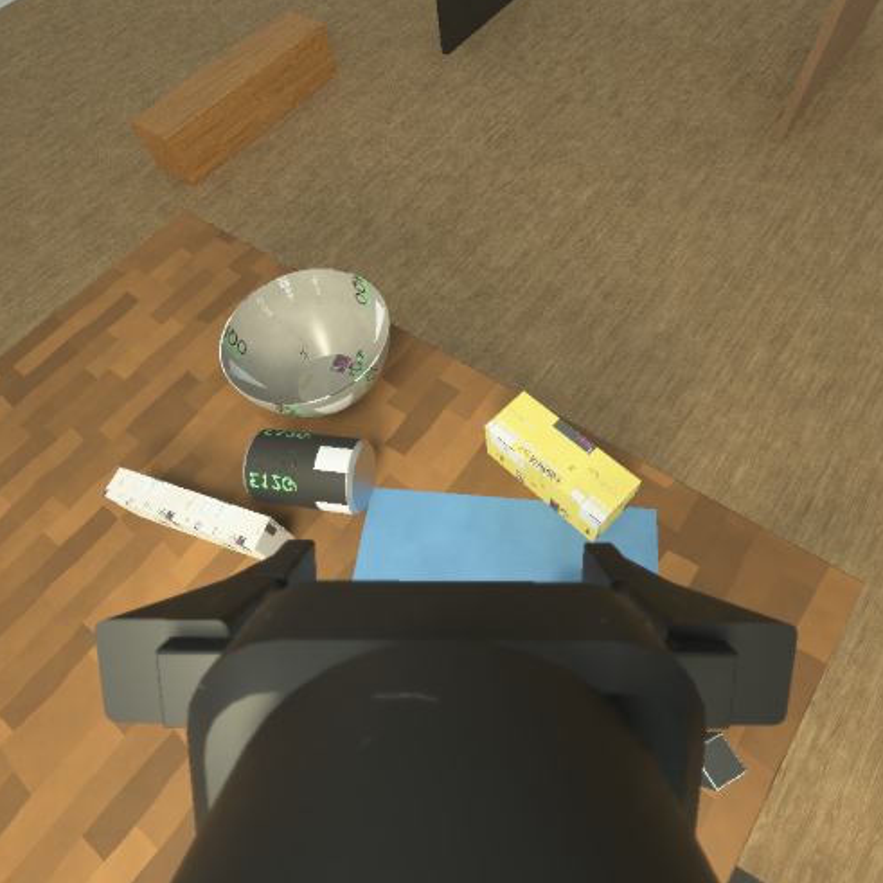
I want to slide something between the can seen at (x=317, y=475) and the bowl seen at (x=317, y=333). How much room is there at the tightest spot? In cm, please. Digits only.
1.6
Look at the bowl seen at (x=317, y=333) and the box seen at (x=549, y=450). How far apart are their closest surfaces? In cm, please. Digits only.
12.2
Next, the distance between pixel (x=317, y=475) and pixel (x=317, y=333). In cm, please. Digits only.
21.7
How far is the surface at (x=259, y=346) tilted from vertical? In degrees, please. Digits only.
29
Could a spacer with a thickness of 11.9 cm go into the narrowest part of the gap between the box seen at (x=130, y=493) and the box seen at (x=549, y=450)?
Yes
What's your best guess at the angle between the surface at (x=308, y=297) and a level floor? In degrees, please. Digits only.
67
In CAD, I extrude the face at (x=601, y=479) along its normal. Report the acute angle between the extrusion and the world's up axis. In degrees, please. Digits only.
0
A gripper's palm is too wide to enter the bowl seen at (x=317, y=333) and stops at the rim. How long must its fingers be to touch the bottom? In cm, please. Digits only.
8.6
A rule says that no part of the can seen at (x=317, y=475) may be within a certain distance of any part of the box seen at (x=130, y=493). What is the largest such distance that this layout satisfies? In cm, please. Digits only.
1.5
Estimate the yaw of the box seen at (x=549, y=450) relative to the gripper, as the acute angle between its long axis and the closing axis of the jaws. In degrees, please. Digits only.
46
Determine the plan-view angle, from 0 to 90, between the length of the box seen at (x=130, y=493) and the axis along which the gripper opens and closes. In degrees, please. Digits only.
20
